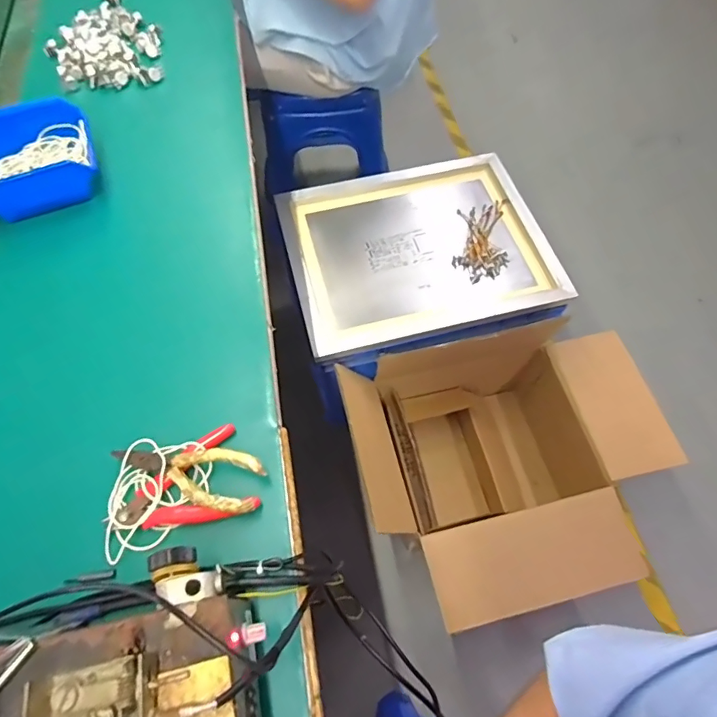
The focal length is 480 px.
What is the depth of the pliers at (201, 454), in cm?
39.6
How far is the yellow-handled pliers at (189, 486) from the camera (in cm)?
40.1
